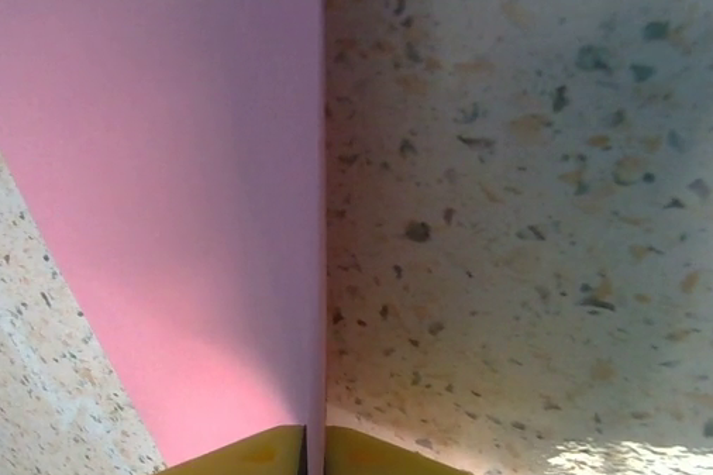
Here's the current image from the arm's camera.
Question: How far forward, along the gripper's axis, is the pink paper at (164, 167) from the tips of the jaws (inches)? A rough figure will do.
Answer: about 1 in

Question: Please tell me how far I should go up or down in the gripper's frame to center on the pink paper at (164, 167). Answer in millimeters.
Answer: up 42 mm

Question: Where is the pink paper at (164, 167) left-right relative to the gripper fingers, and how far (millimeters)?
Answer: left 26 mm

